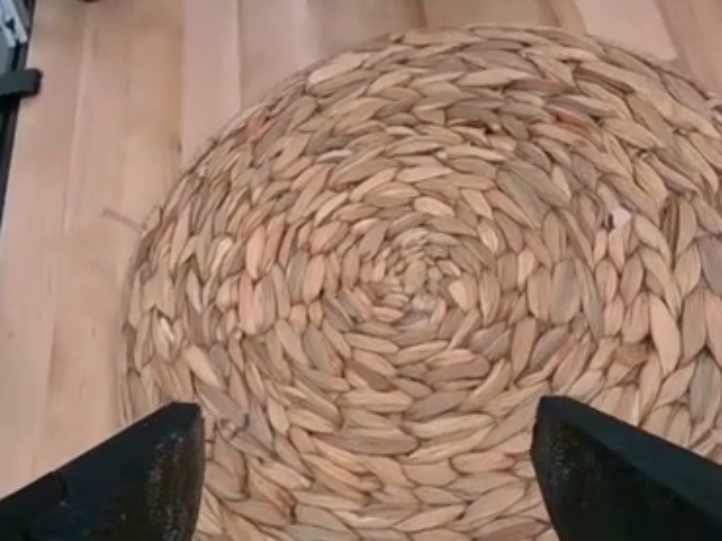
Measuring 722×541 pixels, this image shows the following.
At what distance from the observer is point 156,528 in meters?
0.078

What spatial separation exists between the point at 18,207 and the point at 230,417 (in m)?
0.259

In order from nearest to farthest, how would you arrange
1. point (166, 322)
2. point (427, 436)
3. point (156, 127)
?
point (427, 436), point (166, 322), point (156, 127)

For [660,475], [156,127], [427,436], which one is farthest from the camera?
[156,127]

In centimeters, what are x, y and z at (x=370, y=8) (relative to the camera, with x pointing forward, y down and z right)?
(46.5, -18.7, 0.6)

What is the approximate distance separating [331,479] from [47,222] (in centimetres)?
28.9

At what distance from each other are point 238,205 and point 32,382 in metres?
0.174

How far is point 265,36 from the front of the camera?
0.478 meters

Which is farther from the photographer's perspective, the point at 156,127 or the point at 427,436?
the point at 156,127

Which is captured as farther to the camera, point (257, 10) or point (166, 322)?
point (257, 10)

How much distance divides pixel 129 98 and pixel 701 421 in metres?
0.433

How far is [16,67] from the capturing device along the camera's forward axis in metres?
0.536

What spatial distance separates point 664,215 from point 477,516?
7.12 inches

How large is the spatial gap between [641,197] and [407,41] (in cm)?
18.2

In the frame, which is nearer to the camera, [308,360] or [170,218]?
[308,360]

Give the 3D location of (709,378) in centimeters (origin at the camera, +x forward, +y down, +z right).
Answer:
(29.6, 5.0, 15.9)

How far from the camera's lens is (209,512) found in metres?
0.312

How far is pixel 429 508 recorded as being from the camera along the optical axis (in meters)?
0.295

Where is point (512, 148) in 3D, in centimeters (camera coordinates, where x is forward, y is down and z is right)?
(37.7, -7.0, 8.7)

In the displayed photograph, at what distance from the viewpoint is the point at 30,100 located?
20.16 inches

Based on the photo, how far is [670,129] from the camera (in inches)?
14.12

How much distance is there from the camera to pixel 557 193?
356 millimetres

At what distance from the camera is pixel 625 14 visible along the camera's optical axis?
16.19 inches
